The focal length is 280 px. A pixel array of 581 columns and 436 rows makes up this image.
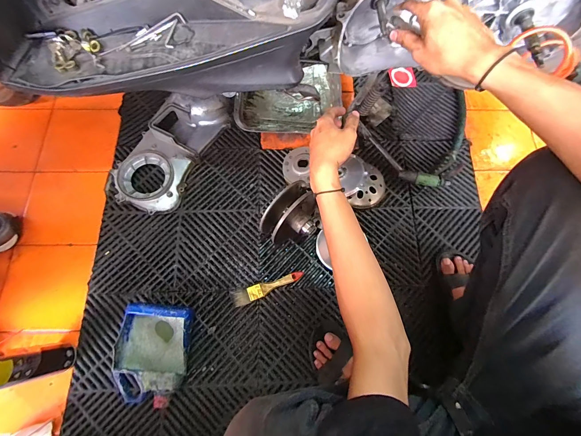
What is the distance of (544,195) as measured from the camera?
33.7 centimetres

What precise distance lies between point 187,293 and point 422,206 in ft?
2.09

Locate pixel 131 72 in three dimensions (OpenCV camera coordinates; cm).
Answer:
(-28.5, -26.1, 50.8)

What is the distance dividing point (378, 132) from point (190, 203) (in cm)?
55.4

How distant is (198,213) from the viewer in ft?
2.41

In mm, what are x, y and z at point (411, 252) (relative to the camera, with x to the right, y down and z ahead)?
(307, 87, 717)

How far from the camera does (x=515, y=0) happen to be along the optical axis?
1.700 feet

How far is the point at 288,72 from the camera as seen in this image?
52.3cm

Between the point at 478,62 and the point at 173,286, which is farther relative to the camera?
the point at 173,286

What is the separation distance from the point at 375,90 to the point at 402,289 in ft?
1.58

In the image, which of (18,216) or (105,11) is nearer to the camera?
(105,11)

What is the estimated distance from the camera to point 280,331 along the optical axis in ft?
2.16

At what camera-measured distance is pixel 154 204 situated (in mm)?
706

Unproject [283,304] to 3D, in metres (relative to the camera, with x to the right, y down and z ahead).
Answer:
(-0.016, 0.206, 0.674)

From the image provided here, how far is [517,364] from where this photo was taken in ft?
1.24

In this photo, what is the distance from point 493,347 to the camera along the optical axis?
1.294ft

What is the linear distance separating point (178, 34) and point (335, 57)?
0.30 metres

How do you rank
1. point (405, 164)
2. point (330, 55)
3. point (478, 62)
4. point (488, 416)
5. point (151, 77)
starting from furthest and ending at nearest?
point (405, 164) > point (330, 55) > point (151, 77) > point (488, 416) > point (478, 62)

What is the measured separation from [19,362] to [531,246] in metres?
0.83

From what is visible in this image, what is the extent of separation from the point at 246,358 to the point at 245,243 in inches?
10.41

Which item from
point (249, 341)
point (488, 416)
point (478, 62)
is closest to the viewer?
point (478, 62)

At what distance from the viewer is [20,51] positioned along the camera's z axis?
1.673 ft

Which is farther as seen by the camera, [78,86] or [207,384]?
[207,384]
